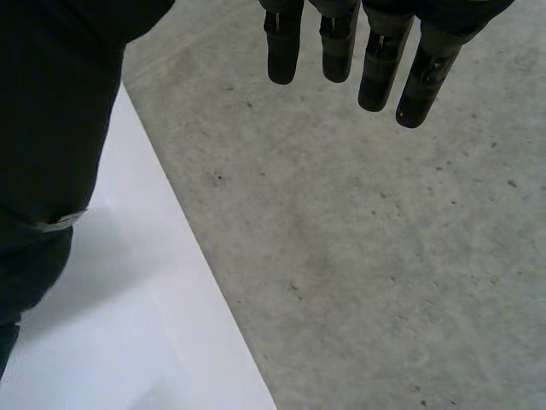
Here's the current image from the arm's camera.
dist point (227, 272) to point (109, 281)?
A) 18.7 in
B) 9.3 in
B)
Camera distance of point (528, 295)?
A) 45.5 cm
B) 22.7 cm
A)
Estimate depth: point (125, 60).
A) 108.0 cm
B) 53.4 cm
B)
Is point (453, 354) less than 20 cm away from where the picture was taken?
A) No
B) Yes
A)
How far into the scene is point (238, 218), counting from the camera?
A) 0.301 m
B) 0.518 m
B)
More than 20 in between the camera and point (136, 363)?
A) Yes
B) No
B)
